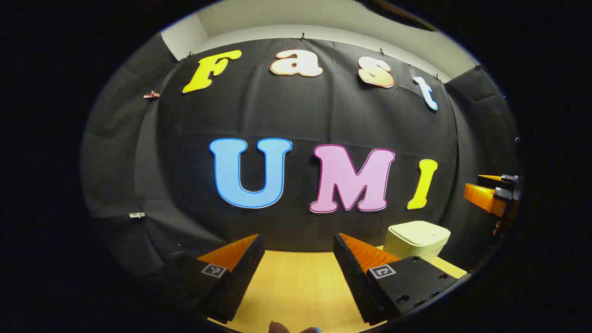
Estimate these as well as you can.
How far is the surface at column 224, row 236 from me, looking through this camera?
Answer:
about 61.8 centimeters
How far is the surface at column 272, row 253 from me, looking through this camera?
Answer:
about 65.4 centimeters
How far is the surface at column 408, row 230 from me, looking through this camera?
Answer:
about 34.8 centimeters
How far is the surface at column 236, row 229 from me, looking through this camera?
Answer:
about 59.4 centimeters
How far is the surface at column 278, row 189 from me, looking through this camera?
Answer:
about 53.1 centimeters
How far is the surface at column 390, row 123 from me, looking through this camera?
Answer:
about 51.6 centimeters
